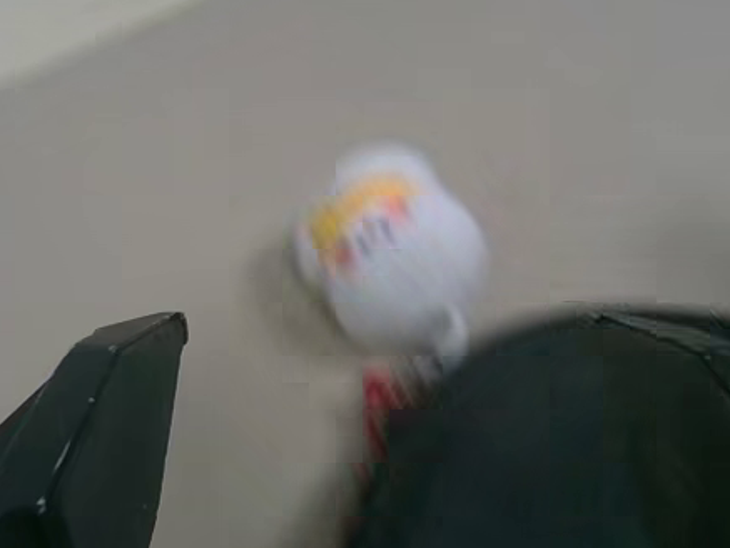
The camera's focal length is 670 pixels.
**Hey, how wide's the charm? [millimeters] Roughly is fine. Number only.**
59

